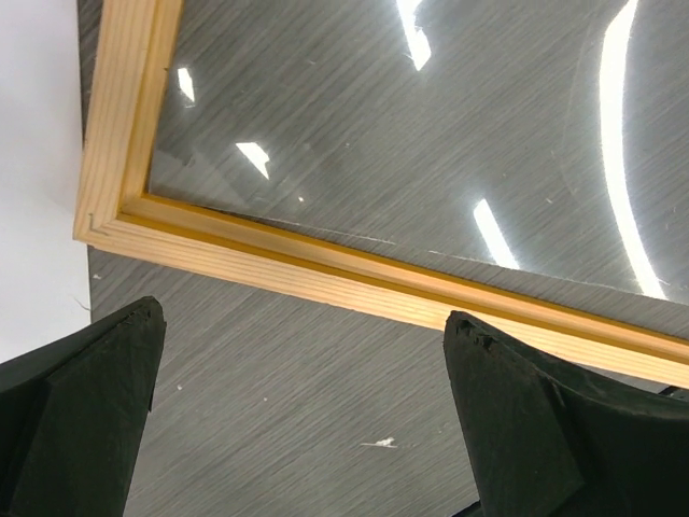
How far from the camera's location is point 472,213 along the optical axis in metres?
0.220

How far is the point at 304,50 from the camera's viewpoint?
174 mm

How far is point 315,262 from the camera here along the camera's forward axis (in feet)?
0.695

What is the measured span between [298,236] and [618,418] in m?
0.155

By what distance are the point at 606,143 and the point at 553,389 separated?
0.561 ft

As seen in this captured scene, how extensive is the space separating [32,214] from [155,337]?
94 millimetres

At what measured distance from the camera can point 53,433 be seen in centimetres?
8.1

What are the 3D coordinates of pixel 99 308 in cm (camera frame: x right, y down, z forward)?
(-11.3, 2.3, 20.6)

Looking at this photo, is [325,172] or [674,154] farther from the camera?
[674,154]

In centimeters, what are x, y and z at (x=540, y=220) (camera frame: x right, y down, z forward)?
(9.4, -1.8, 22.9)

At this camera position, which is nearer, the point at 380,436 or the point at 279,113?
the point at 279,113

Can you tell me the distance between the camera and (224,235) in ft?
0.645

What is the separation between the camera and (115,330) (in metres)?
0.111

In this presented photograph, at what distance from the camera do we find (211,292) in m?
0.213

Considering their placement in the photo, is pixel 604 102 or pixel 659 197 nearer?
pixel 604 102

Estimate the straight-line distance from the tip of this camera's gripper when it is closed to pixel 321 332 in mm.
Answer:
89

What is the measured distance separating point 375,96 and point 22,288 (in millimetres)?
172

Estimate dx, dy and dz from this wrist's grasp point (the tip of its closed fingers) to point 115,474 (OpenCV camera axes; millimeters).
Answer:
(-43, 33, -41)

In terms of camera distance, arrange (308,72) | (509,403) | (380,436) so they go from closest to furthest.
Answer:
(509,403), (308,72), (380,436)

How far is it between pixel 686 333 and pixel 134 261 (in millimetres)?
310

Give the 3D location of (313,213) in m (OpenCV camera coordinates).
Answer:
(-0.014, -0.020, 0.205)

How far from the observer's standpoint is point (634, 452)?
0.064 meters

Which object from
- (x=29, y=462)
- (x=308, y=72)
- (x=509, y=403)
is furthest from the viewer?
(x=308, y=72)

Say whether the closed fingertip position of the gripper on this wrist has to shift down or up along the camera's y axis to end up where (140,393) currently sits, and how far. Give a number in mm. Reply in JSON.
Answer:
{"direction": "down", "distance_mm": 18}

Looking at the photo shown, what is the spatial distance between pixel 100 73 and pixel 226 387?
0.524 ft

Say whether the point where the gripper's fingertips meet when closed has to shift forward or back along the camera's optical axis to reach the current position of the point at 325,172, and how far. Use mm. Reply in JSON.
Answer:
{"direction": "forward", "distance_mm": 49}

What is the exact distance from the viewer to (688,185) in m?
0.236
